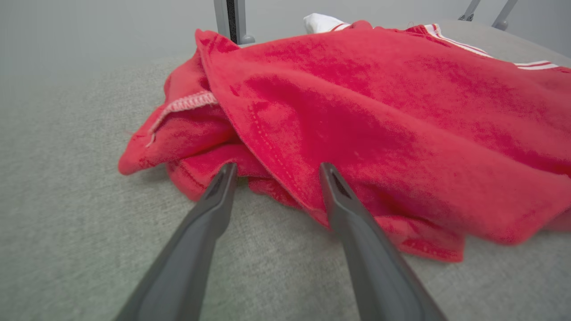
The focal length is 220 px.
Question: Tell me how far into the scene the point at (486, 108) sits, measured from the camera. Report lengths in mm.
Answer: About 118 millimeters.

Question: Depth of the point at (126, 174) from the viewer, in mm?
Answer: About 113 millimeters.

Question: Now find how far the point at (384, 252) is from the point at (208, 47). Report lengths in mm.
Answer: About 157 millimeters.

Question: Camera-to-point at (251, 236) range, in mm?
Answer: About 104 millimeters.

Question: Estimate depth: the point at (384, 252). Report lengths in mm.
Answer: About 64 millimeters.

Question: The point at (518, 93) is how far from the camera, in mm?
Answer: About 114 millimeters.

